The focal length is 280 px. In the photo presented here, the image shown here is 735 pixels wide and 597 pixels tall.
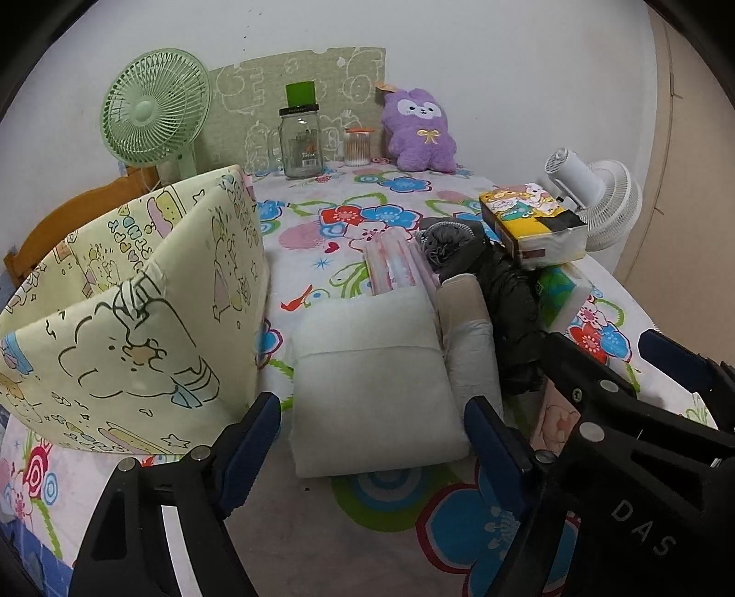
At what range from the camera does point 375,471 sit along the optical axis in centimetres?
11.3

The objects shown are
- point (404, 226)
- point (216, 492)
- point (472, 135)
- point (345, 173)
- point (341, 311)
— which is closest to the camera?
point (216, 492)

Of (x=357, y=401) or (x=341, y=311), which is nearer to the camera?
(x=357, y=401)

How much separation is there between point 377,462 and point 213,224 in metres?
0.116

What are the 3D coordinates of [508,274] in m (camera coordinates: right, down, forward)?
(0.077, -0.026, 0.144)

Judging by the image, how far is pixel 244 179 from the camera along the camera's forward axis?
0.158 m

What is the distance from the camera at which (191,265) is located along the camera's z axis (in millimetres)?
77

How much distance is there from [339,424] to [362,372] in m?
0.024

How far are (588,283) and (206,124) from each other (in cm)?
71.8

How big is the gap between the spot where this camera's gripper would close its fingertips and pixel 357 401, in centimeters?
2.0

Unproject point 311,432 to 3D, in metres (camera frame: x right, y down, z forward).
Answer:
(-0.024, 0.045, 0.108)

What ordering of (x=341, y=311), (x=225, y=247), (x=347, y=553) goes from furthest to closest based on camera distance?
(x=341, y=311) → (x=225, y=247) → (x=347, y=553)

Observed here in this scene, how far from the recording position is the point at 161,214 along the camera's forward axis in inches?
6.11

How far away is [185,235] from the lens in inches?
3.00

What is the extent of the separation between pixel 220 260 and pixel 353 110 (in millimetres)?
583

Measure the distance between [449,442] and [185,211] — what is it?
216mm

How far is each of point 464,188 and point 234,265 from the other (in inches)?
15.76

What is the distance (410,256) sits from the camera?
0.207 m

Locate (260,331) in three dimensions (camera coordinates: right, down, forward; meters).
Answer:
(-0.067, 0.007, 0.164)

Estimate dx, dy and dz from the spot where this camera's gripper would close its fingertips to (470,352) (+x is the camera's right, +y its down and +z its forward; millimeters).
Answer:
(50, -19, 4)

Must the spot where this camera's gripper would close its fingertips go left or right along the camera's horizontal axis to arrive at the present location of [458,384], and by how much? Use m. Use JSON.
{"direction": "right", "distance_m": 0.041}

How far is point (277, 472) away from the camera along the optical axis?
0.112 metres

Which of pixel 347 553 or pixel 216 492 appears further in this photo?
pixel 347 553

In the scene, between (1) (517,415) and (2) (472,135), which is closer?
(1) (517,415)

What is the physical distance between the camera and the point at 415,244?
22.7cm

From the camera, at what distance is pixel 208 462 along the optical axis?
0.065 meters

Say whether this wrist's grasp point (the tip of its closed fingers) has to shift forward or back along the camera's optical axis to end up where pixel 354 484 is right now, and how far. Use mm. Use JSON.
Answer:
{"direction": "back", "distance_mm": 22}
